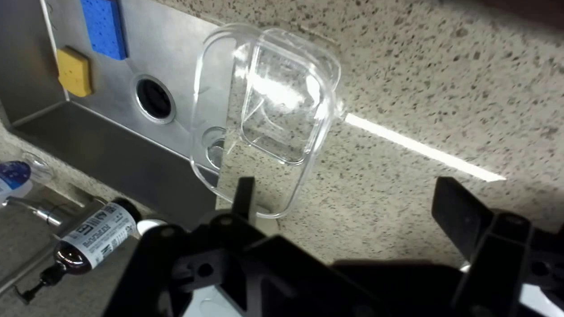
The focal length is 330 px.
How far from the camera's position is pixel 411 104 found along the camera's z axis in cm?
31.3

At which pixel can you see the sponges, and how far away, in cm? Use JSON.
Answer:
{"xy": [103, 26], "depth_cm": 61.7}

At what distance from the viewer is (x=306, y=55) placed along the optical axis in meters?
0.330

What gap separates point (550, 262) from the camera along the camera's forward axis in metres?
0.111

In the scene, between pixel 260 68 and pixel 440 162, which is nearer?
pixel 440 162

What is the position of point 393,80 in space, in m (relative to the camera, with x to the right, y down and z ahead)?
(0.105, -0.073, 0.308)

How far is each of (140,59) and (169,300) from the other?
0.659m

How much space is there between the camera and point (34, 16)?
26.70 inches

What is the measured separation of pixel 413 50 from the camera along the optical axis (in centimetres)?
28.7

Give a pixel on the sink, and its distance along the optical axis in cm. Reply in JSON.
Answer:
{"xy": [107, 144], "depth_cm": 74.1}

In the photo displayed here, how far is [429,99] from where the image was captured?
0.304 metres

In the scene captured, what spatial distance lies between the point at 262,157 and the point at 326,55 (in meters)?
0.164

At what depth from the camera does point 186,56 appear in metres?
0.597

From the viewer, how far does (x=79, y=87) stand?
743 millimetres

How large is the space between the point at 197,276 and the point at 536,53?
29.2 cm

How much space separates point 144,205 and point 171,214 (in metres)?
0.055

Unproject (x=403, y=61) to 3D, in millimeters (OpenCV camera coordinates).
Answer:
(110, -87, 296)

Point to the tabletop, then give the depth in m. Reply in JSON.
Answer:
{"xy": [423, 99], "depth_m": 0.307}

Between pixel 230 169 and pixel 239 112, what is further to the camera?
pixel 230 169

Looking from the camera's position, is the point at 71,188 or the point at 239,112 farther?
the point at 71,188

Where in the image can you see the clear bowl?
(265, 117)
